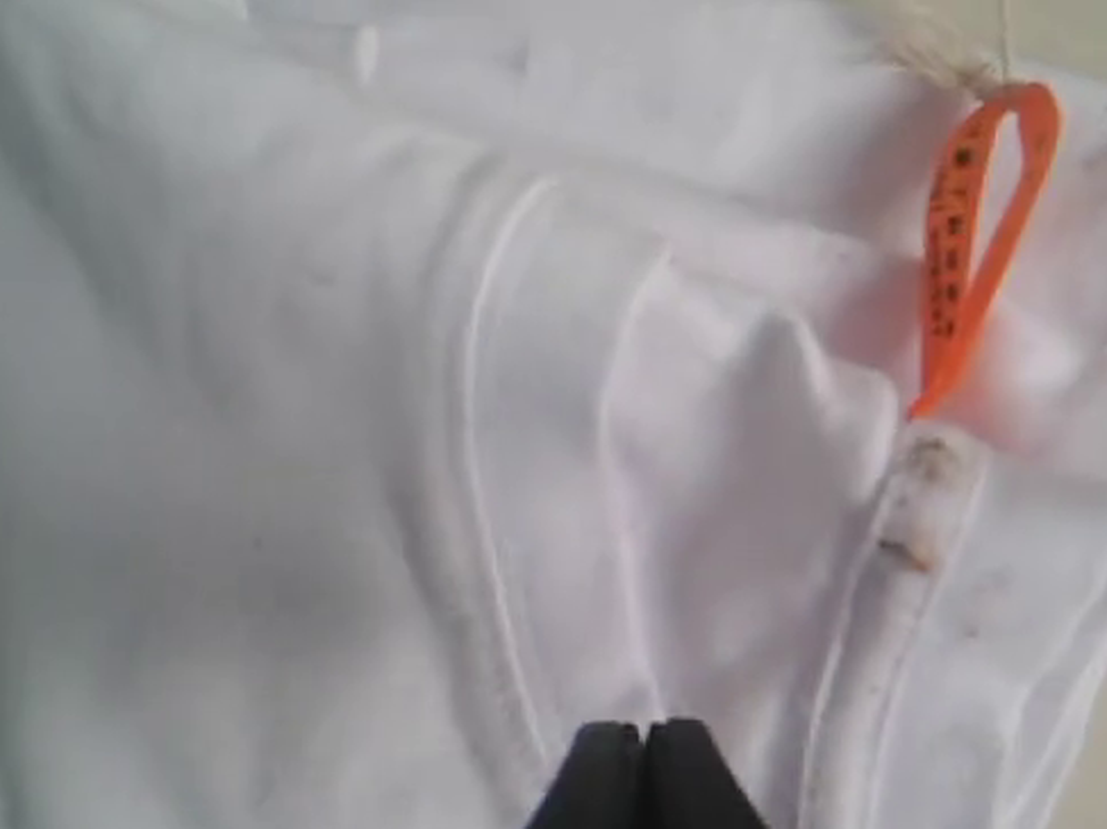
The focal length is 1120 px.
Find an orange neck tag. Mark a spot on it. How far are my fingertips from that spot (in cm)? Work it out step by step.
Where the fingertips would meet: at (649, 810), depth ~ 12.0 cm
Orange neck tag: at (953, 298), depth ~ 16.2 cm
Ahead = object depth - fingertip depth = 16.2 - 12.0 = 4.2 cm
Right of the fingertips ~ 4.4 cm
Down from the fingertips ~ -6.2 cm
Straight-line distance = sqrt(ahead**2 + right**2 + down**2) = sqrt(4.2**2 + 4.4**2 + (-6.2)**2) = 8.7 cm
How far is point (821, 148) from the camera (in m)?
0.177
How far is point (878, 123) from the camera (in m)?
0.176
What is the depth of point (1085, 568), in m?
0.162
